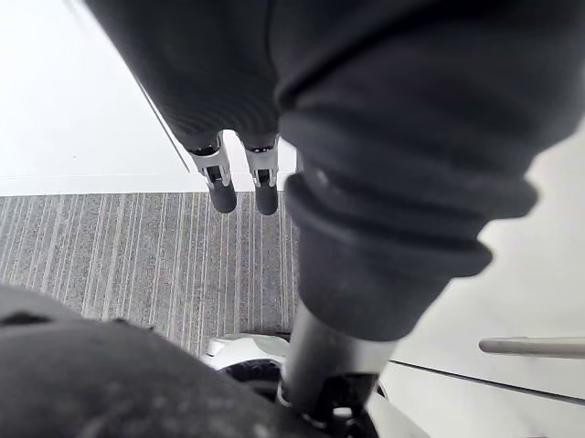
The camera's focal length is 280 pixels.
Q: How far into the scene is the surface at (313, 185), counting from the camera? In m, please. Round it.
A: 0.06
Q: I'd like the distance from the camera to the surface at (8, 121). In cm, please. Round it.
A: 49
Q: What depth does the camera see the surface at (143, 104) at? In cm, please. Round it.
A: 45
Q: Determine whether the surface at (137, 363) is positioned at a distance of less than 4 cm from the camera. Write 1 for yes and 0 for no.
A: 0
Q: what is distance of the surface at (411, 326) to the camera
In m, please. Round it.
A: 0.07
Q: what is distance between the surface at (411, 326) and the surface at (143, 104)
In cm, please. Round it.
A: 53
